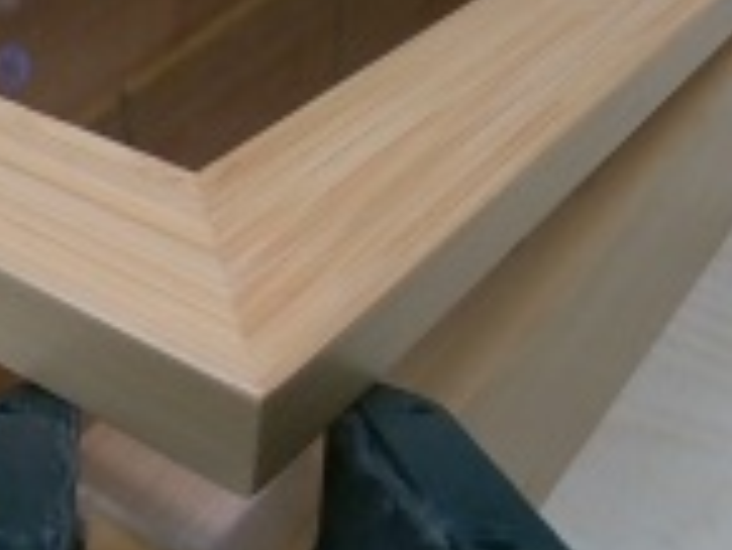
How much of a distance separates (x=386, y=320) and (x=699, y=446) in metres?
0.16

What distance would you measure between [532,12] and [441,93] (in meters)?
0.04

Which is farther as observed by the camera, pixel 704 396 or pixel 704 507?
pixel 704 396

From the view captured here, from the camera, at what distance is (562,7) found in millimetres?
162

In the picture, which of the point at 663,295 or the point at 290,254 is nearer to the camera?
the point at 290,254

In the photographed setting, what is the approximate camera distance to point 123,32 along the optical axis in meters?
0.29

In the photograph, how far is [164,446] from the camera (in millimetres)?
87

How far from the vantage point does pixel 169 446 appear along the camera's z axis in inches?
3.40

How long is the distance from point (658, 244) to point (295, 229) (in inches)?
4.97

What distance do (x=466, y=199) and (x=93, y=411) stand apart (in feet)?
0.12

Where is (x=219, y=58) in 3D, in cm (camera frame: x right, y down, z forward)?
(-2.8, -4.0, 21.0)

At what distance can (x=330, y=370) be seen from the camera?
0.283ft

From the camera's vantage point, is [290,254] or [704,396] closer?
[290,254]

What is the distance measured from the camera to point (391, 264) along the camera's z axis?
93mm

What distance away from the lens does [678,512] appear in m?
0.22

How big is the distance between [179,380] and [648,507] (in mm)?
162

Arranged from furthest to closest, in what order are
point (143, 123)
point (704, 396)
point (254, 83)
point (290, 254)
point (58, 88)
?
1. point (58, 88)
2. point (704, 396)
3. point (254, 83)
4. point (143, 123)
5. point (290, 254)

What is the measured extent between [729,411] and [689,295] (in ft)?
0.12

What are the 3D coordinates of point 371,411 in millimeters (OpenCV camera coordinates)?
(0, 11, 92)

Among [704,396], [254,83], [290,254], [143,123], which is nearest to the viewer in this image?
[290,254]

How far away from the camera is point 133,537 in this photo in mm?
97

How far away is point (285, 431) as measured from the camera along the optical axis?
8.3 centimetres

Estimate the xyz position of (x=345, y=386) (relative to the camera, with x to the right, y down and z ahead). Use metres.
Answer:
(-0.002, 0.009, 0.090)
